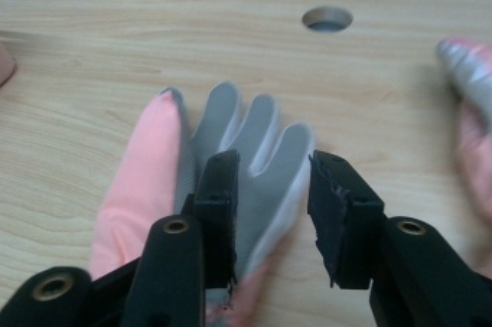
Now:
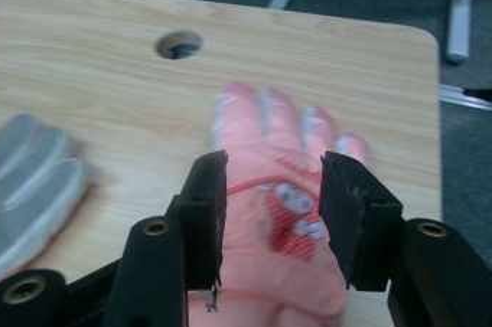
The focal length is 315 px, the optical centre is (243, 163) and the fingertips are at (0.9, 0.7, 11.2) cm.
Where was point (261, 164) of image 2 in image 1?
out of view
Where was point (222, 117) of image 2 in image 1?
[479, 66]
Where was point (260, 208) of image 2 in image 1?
out of view
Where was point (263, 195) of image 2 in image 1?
out of view
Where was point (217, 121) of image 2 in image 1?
[474, 71]
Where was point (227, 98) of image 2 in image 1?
[470, 48]
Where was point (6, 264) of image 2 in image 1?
[278, 230]
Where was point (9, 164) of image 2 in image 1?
[226, 133]
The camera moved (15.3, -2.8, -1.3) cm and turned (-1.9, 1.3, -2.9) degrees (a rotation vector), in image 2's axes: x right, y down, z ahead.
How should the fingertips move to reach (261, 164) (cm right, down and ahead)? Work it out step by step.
Match in image 1: out of view, so can't triangulate
Estimated depth: about 17.5 cm
Right of the camera = (x - centre x) * depth / focal length = (261 - 243) * 17.5 / 315 = 1.0 cm
Down from the camera = (y - centre y) * depth / focal length = (164 - 163) * 17.5 / 315 = 0.1 cm
From the fingertips = (right, down, depth) - fingertips = (1.0, 0.1, 17.5) - (0.9, 0.7, 11.2) = (0.1, -0.6, 6.3) cm
Is that point where the fingertips would close? no
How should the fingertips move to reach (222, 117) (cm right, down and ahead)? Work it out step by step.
Match in image 1: (479, 66)
Lens distortion: small
With the camera's turn undone = (479, 66) rotated by (1.9, -1.3, 2.9) degrees = (475, 68)
Disparity in x = 475 - 222 = 253 px
Pixels from centre = 475 - 243 = 232 px
Depth = (focal length * move right - pixels from centre * move ahead) / disparity = (315 * 15.3 - 232 * (-1.3)) / 253 = (4819.5 - (-301.6)) / 253 = 5121.1 / 253 = 20.2 cm
Right of the camera = (x - centre x) * depth / focal length = (222 - 243) * 20.2 / 315 = -1.3 cm
Down from the camera = (y - centre y) * depth / focal length = (117 - 163) * 20.2 / 315 = -2.9 cm
From the fingertips = (right, down, depth) - fingertips = (-1.3, -2.9, 20.2) - (0.9, 0.7, 11.2) = (-2.2, -3.6, 9.0) cm
Is that point where the fingertips would close? no
